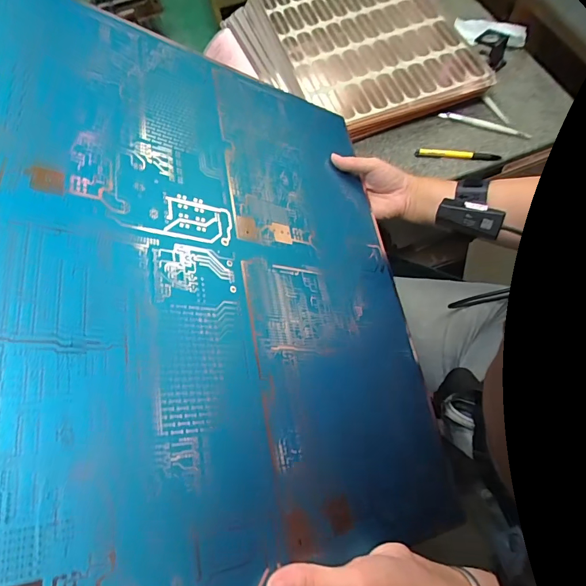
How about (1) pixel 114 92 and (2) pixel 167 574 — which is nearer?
(2) pixel 167 574

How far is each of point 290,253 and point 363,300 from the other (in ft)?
0.322

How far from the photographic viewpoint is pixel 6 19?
1.068 ft

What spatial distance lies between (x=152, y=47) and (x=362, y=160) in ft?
0.853

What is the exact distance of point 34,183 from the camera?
280 mm

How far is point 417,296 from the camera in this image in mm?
613

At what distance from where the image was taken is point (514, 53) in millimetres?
751

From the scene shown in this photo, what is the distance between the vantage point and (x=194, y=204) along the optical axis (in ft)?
1.168

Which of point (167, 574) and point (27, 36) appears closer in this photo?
point (167, 574)

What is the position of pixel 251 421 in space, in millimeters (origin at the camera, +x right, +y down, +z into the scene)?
(-30, 93, 297)

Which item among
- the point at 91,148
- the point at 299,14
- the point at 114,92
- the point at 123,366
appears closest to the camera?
the point at 123,366

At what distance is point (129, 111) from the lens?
1.178 feet

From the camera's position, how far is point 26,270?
0.833 feet

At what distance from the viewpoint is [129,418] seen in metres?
0.251

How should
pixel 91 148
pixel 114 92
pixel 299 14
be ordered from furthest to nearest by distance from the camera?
pixel 299 14 > pixel 114 92 > pixel 91 148

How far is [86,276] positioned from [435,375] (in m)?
0.485

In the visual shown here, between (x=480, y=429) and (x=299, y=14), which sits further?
(x=299, y=14)

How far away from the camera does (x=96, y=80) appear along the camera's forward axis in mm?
357

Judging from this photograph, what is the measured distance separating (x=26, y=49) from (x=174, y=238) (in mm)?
188

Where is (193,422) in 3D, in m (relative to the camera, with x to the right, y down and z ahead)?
(-0.066, 0.086, 0.272)

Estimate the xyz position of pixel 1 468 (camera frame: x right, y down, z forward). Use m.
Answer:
(-0.146, 0.088, 0.205)

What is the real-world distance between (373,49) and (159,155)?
57.4 cm

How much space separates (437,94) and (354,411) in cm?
56.0
